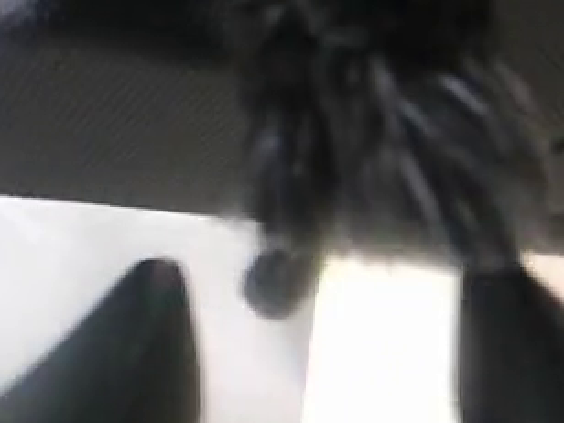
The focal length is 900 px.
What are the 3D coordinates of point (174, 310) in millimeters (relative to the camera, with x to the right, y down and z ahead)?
(-13, 12, 112)

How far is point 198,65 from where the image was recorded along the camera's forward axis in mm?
157

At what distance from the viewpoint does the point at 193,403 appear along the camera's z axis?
0.402 ft

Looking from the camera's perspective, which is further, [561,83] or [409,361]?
[409,361]

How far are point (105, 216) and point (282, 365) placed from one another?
121 millimetres

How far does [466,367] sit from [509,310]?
0.02m

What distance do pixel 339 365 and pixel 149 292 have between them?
13.40 inches

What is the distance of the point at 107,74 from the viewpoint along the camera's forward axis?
0.16m

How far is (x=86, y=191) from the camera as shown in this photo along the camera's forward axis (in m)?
0.21

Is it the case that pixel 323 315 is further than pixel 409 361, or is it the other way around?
pixel 323 315

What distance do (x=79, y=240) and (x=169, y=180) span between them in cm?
23.5

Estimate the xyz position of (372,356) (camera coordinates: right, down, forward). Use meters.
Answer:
(0.041, 0.064, 0.412)

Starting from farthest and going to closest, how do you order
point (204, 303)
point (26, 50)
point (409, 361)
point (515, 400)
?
point (204, 303) > point (409, 361) > point (26, 50) > point (515, 400)

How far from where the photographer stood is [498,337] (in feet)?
0.31

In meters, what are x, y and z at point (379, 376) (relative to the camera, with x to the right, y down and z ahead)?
(0.043, 0.072, 0.406)

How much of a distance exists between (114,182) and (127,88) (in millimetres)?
45

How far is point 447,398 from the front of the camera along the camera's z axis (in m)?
0.36

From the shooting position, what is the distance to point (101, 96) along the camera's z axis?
16.6cm

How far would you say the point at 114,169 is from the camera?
0.20m

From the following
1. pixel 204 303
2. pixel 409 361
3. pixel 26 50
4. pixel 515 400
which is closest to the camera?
pixel 515 400

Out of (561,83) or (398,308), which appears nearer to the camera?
(561,83)

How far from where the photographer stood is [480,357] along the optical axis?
0.343 ft

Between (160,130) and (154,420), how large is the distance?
88mm
